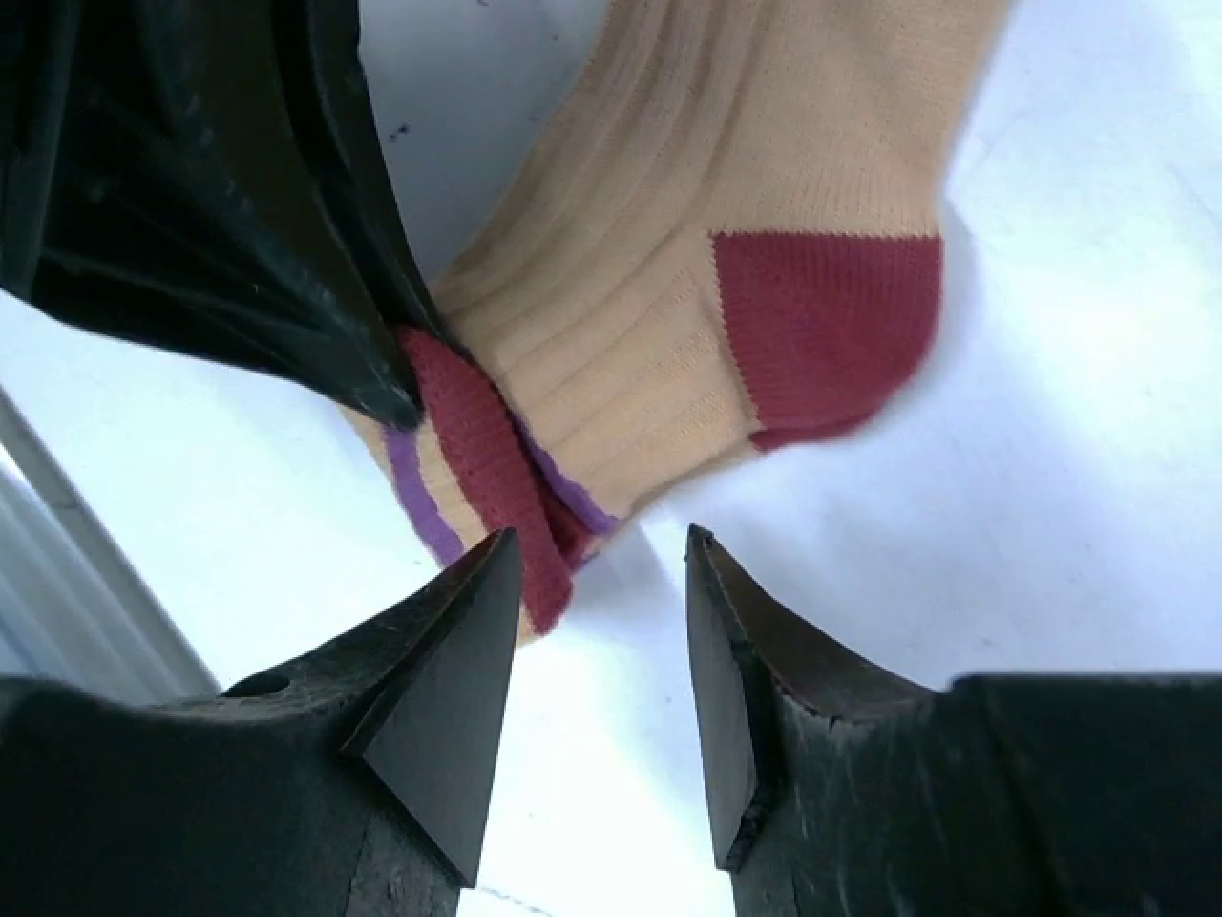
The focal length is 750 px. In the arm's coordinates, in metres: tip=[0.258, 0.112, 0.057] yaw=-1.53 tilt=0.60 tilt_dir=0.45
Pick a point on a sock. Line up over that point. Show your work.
Sock: at (697, 287)
Spot straight below the gripper: (646, 483)
Offset right in the image ~ 0.010 m
Offset up in the image ~ 0.047 m
Image right, in the arm's axes = (cos(yaw), sin(yaw)) = (cos(-1.53), sin(-1.53)) = (0.041, -0.999)
Image up, in the arm's axes = (-sin(yaw), cos(yaw)) = (0.999, 0.041)
Move = offset right * image right + offset up * image up = 0.010 * (0.041, -0.999) + 0.047 * (0.999, 0.041) = (0.047, -0.008) m
Goal = tip + move = (0.258, 0.112) + (0.047, -0.008) = (0.305, 0.104) m
Distance to move = sqrt(0.047**2 + (-0.008)**2) = 0.048 m
Lined up before the move (within 0.02 m)? 0.048 >= 0.02, so no
